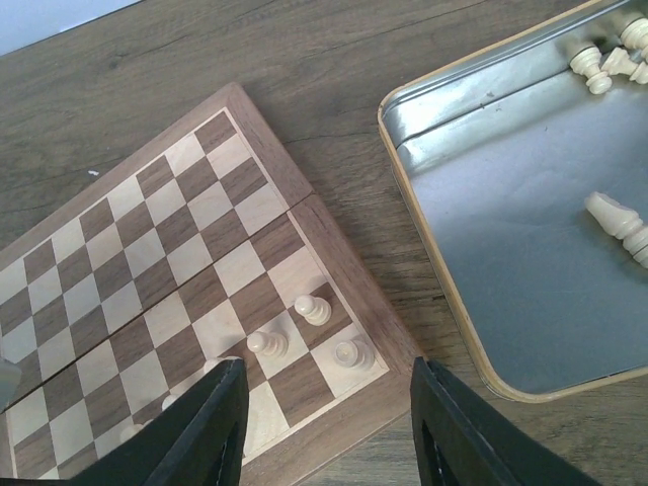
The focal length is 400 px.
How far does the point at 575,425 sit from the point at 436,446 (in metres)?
0.168

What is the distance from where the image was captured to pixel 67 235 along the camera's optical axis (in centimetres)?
33.0

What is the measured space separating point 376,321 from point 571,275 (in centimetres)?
11.2

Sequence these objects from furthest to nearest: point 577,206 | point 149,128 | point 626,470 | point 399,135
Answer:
point 149,128, point 399,135, point 577,206, point 626,470

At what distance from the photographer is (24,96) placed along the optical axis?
48.0 cm

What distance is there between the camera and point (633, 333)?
7.92 inches

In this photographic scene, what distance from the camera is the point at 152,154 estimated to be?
1.092 feet

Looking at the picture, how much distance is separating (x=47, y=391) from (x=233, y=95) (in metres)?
0.263

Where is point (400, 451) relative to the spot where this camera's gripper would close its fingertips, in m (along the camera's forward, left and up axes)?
(0.123, -0.042, -0.082)

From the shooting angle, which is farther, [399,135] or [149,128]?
[149,128]

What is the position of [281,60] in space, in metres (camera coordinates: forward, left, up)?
(0.360, 0.037, 0.167)

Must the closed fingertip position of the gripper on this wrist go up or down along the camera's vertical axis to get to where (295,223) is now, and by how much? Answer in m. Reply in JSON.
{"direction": "up", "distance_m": 0.047}

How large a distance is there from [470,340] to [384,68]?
0.231 metres

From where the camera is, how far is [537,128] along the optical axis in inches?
10.07

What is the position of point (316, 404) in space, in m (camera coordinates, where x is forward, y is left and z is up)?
(0.218, 0.003, -0.089)

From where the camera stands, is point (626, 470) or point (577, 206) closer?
point (626, 470)

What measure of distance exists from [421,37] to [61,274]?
1.143 ft

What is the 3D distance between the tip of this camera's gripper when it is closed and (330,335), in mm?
135

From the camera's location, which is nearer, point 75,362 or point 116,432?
point 116,432

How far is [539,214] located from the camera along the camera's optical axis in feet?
0.777

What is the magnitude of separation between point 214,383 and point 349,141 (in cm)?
25.3

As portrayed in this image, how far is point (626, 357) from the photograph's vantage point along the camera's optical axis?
0.199 m

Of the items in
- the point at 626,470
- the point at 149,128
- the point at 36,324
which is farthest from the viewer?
the point at 149,128

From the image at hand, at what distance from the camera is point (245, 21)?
0.397 meters

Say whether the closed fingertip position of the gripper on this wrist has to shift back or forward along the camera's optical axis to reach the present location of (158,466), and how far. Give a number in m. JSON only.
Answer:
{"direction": "back", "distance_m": 0.043}

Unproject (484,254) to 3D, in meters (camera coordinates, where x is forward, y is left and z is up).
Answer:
(0.239, -0.099, -0.007)

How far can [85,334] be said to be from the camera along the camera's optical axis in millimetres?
285
